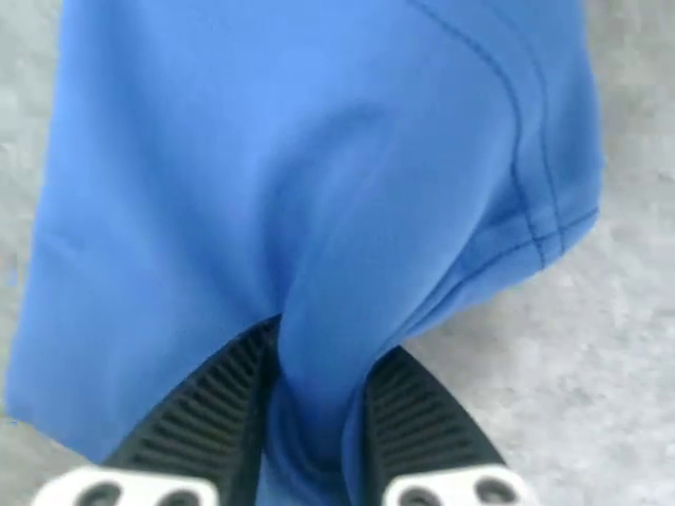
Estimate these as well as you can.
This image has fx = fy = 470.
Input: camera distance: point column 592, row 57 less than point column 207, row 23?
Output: no
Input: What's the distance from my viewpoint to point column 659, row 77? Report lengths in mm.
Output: The distance between the lens and point column 659, row 77 is 142 millimeters.
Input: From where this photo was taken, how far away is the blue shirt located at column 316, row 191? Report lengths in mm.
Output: The camera sees the blue shirt located at column 316, row 191 at a depth of 123 millimeters.
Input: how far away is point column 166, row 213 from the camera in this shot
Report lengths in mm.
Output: The photo places point column 166, row 213 at a depth of 131 millimeters.
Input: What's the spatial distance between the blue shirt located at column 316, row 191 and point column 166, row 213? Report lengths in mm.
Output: Measured point to point, the blue shirt located at column 316, row 191 and point column 166, row 213 are 43 millimeters apart.
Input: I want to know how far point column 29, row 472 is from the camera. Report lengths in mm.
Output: Relative to the camera, point column 29, row 472 sits at a depth of 160 millimeters.
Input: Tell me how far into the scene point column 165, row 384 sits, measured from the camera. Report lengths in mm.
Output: Looking through the camera, point column 165, row 384 is about 147 millimeters away.
